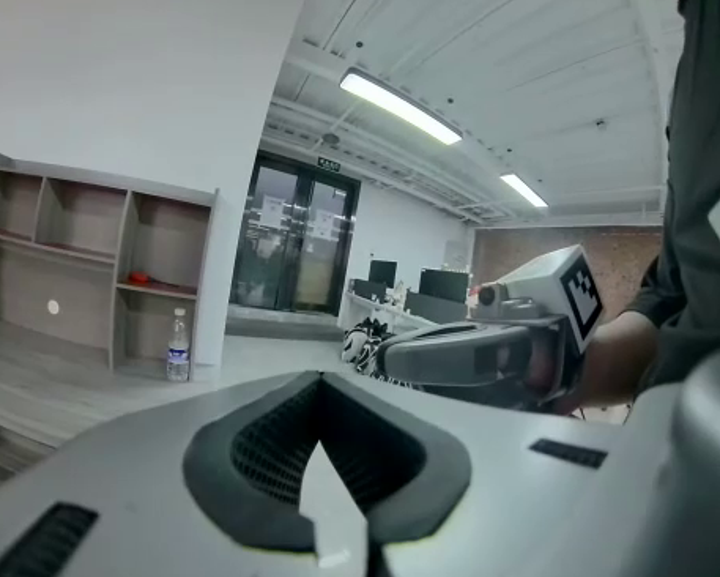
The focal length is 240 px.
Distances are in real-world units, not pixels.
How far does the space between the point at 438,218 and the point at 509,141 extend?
8.456 feet

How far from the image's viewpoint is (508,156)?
9.250 feet

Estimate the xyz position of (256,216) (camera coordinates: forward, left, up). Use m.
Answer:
(3.185, 1.538, 1.065)

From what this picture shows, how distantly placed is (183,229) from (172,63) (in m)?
0.648

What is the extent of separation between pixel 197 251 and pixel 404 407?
0.800 m

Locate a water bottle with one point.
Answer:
(178,347)

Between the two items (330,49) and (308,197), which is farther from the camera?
(308,197)

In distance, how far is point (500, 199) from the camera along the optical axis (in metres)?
4.262

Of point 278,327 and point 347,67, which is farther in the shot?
point 278,327

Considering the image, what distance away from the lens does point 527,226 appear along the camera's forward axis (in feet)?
14.436

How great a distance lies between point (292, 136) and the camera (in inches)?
111.04

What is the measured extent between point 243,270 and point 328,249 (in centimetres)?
143.9

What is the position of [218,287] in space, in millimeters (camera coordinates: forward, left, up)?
(714, 479, -6)

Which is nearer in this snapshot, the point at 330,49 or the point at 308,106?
the point at 330,49

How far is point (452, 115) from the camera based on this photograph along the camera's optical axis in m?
2.196

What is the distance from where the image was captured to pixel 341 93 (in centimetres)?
198.6

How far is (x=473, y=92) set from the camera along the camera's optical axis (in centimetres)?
175.8

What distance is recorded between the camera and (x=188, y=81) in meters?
0.509
